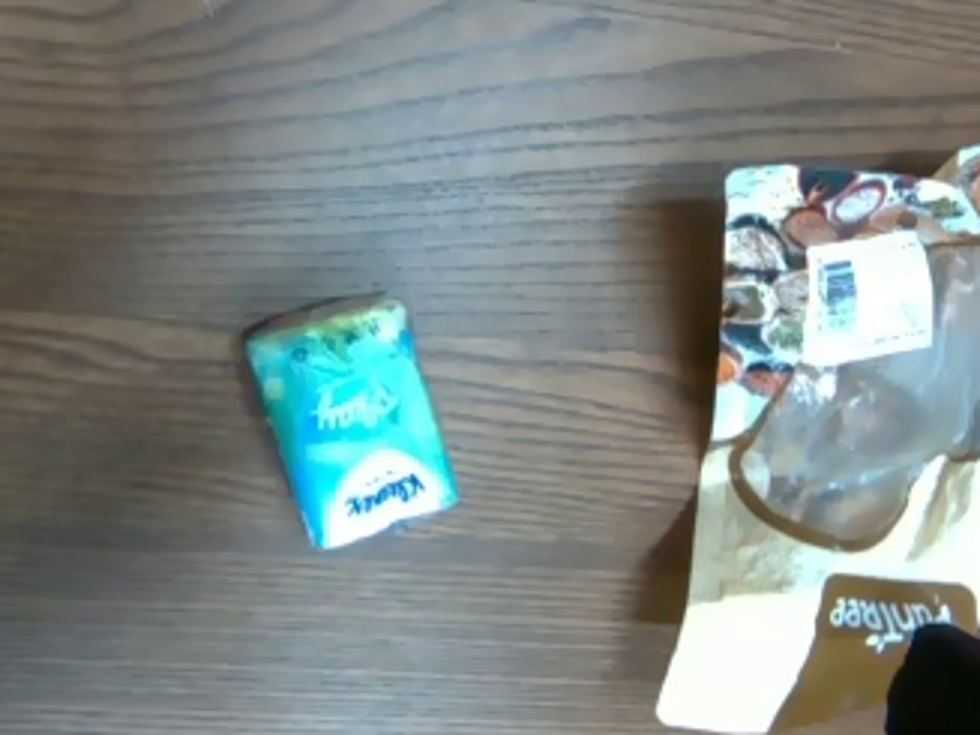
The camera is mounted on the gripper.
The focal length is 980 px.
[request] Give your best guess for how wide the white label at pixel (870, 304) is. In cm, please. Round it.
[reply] 4 cm or so.
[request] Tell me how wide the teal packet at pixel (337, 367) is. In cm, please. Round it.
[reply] About 5 cm.
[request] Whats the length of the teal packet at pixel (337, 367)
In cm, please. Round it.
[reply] Roughly 8 cm at its longest.
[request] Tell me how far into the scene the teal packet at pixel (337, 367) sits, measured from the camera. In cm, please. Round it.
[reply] The teal packet at pixel (337, 367) sits about 31 cm away.
